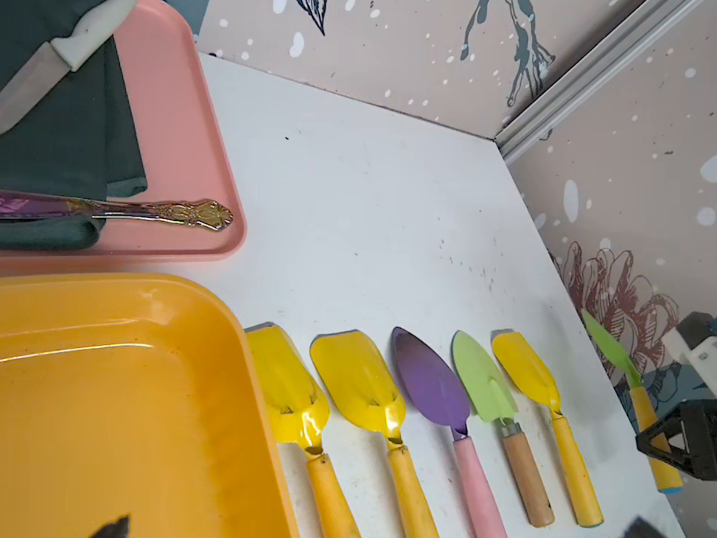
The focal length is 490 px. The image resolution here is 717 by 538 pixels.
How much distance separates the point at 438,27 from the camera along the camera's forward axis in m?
0.65

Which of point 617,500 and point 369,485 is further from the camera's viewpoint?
point 617,500

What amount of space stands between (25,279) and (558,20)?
741 millimetres

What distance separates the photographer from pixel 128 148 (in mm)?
380

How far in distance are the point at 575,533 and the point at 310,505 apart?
1.015ft

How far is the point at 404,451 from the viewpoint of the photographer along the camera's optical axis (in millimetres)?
381

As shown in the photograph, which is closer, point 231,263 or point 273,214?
point 231,263

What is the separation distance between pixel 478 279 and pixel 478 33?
331 mm

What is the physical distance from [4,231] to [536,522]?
47.1 centimetres

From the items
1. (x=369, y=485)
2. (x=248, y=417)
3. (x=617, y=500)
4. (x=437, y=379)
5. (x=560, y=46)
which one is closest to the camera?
(x=248, y=417)

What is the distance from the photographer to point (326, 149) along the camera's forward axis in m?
0.55

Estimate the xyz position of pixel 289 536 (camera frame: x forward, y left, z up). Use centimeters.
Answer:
(26.2, 3.6, -13.0)

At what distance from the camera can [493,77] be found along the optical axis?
2.524 feet

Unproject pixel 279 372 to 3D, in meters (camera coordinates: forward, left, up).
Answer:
(0.358, 0.056, -0.069)

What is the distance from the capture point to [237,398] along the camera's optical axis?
0.981ft

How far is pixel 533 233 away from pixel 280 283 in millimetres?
483

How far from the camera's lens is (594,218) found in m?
0.78

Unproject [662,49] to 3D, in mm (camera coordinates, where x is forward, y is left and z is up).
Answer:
(698, -443, 299)

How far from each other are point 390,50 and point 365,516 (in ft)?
1.71

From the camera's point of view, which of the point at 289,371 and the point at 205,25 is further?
the point at 205,25

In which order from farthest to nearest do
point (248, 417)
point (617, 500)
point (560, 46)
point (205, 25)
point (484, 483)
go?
1. point (560, 46)
2. point (617, 500)
3. point (205, 25)
4. point (484, 483)
5. point (248, 417)

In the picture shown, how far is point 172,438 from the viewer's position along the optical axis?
312 mm

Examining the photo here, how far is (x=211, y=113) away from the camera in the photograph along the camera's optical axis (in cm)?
44.8
